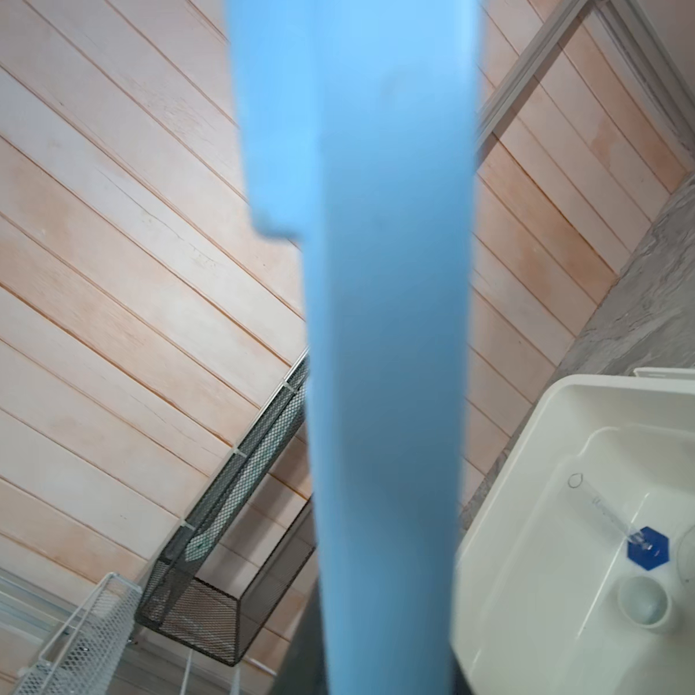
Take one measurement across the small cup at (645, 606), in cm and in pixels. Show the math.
Physical span: about 4.3 cm
Edges: (629, 621), (665, 590)
Span in pixels = sqrt((665 - 629)^2 + (621 - 590)^2) = 48 px
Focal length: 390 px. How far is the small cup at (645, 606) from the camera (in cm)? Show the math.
Distance = focal length * physical span / span in pixels = 390 * 4.3 / 48 = 34.9 cm
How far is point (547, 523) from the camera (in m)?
0.420
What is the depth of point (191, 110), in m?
0.539
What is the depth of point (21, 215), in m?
0.496
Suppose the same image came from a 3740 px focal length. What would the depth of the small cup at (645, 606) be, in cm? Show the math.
Distance = focal length * physical span / span in pixels = 3740 * 4.3 / 48 = 335.0 cm
